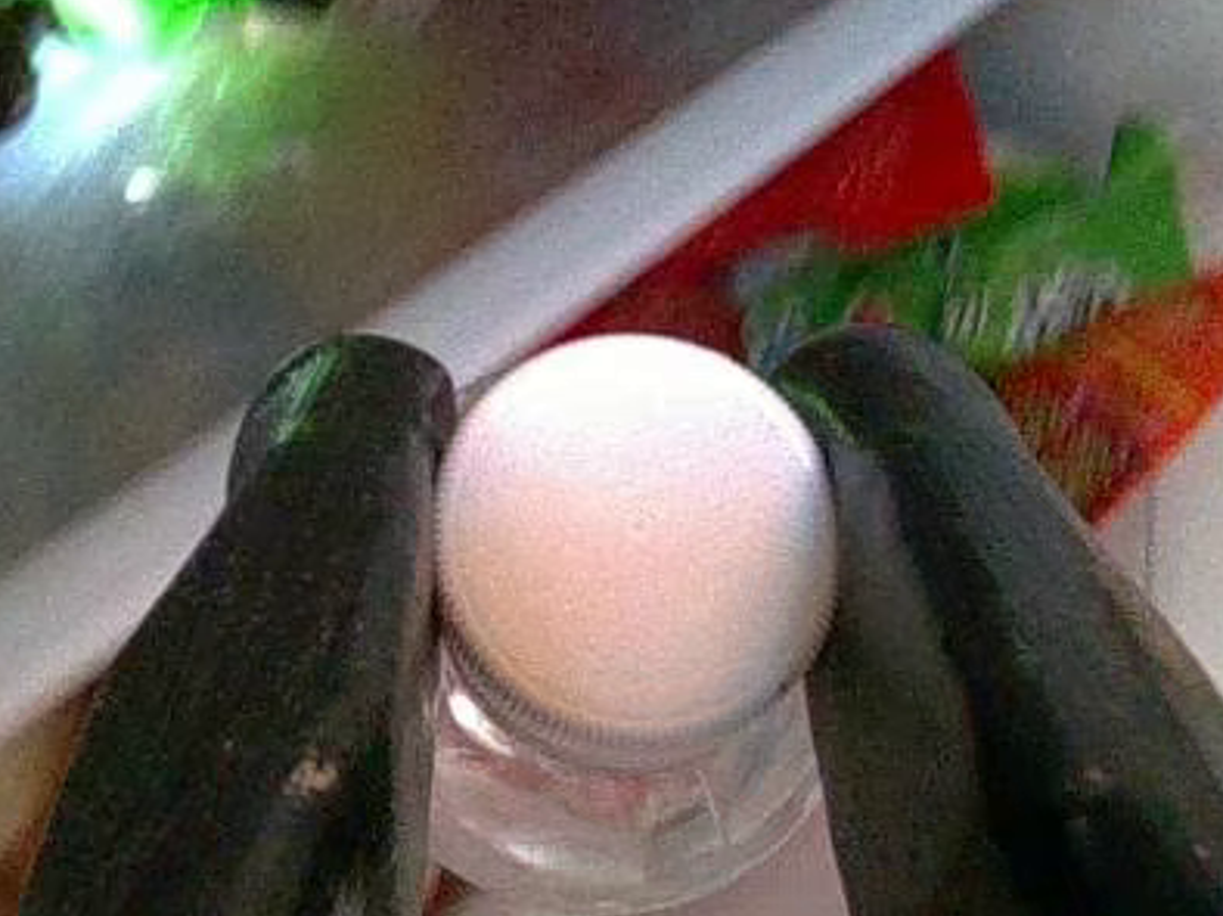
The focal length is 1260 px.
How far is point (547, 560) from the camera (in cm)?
8.2
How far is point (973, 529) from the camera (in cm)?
7.0
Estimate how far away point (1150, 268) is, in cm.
32.0
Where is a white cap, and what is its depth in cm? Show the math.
Location: (634, 495)
Edges: (637, 336), (637, 756)
Span in pixels = 756 - 336 = 420 px
True span: about 2.8 cm
Depth = focal length * true span / span in pixels = 1260 * 2.8 / 420 = 8.4 cm
